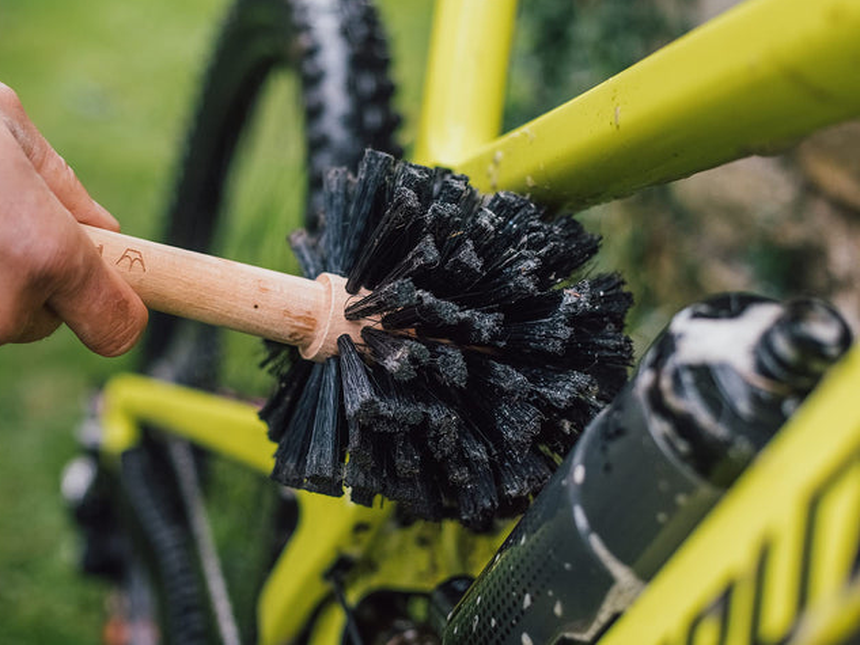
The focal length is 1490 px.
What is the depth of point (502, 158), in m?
0.532
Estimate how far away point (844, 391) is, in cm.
34.8
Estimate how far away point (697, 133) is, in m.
0.435
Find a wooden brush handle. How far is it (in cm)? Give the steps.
Position in the image: (233, 293)
Opposite edges: (83, 226), (357, 332)
Size in the image = √((357 - 83)² + (332 - 226)²) = 294 px
Real size ≈ 9.4 cm
Distance = focal length · real size / size in the image = 1490 · 9.4 / 294 = 47.6 cm
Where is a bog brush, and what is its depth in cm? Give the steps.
Position in the image: (413, 338)
Opposite edges: (103, 257), (621, 383)
Size in the image = √((621 - 103)² + (383 - 257)²) = 533 px
Real size ≈ 17.3 cm
Distance = focal length · real size / size in the image = 1490 · 17.3 / 533 = 48.4 cm
